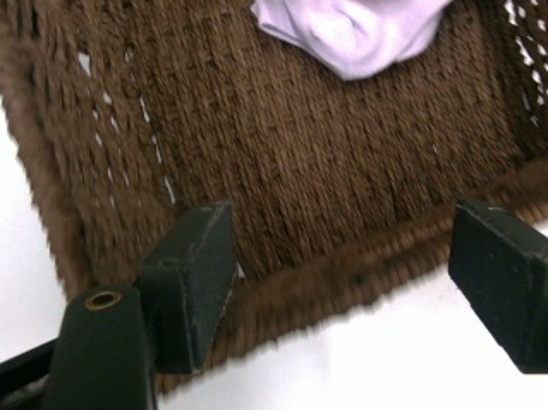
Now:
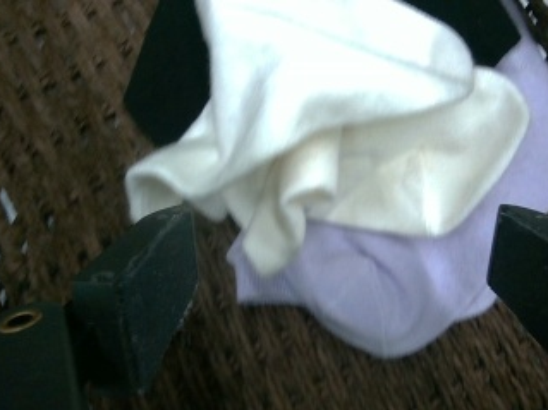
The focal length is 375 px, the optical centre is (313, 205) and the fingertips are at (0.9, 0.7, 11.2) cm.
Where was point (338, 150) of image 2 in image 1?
out of view
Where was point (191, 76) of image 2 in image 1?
out of view
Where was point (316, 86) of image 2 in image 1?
out of view
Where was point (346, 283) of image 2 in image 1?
[329, 23]
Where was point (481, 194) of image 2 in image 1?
out of view
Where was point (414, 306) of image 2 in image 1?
[372, 45]
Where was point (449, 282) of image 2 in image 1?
[396, 35]
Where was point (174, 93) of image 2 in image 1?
out of view
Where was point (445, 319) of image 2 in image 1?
[389, 59]
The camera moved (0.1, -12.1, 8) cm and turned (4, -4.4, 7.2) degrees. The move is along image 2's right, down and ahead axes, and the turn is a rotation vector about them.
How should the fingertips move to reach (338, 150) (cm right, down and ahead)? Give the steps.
Match in image 1: out of view, so can't triangulate
Depth by eye ~ 13.1 cm
Right of the camera = (x - centre x) * depth / focal length = (338 - 313) * 13.1 / 375 = 0.9 cm
Down from the camera = (y - centre y) * depth / focal length = (150 - 205) * 13.1 / 375 = -1.9 cm
From the fingertips = (right, down, depth) - fingertips = (0.9, -1.9, 13.1) - (0.9, 0.7, 11.2) = (0.0, -2.6, 1.9) cm
Between the fingers? no
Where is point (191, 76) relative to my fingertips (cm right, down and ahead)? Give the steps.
Match in image 1: out of view, so can't triangulate
Depth by eye ~ 15.8 cm
Right of the camera = (x - centre x) * depth / focal length = (191 - 313) * 15.8 / 375 = -5.1 cm
Down from the camera = (y - centre y) * depth / focal length = (76 - 205) * 15.8 / 375 = -5.4 cm
From the fingertips = (right, down, depth) - fingertips = (-5.1, -5.4, 15.8) - (0.9, 0.7, 11.2) = (-6.0, -6.1, 4.6) cm
Between the fingers? no
